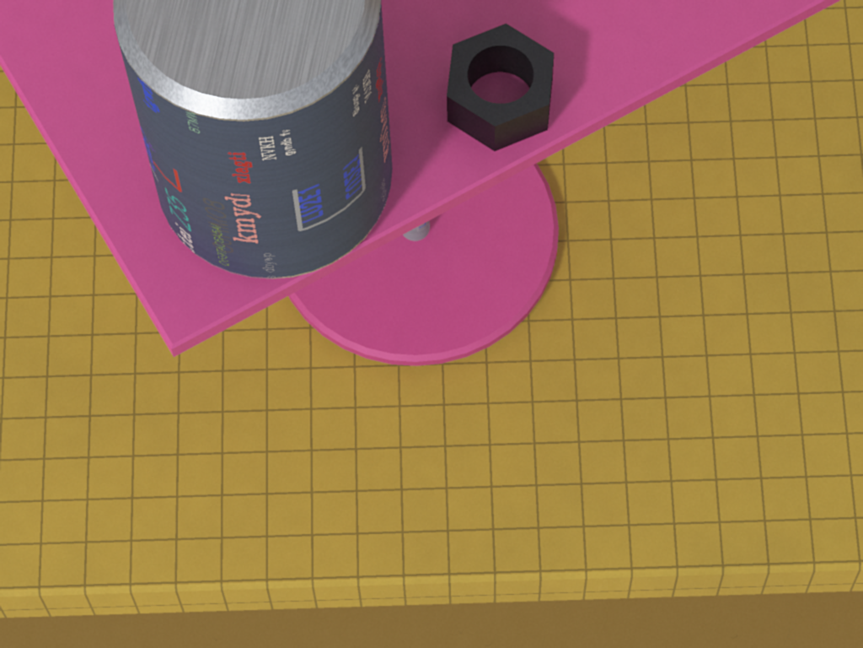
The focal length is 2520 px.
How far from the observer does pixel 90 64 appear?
809mm

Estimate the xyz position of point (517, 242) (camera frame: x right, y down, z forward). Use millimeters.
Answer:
(34, -32, 996)

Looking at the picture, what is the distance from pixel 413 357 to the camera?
0.978 m

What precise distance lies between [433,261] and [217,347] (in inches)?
3.60

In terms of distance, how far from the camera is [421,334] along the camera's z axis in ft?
3.218

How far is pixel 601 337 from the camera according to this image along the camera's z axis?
98.8 centimetres

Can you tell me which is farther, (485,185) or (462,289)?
(462,289)

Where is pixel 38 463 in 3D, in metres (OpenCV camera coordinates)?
(-0.152, 0.054, 0.970)

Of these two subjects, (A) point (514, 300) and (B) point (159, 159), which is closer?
(B) point (159, 159)

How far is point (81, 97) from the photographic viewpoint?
0.804 meters

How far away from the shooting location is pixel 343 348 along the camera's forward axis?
98.5cm

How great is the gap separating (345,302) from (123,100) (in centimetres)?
20.4

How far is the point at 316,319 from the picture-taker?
0.984m

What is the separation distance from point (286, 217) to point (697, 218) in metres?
0.311

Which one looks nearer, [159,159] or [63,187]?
[159,159]

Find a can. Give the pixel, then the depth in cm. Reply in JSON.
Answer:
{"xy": [262, 125], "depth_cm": 68.3}

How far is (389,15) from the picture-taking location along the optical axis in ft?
2.672
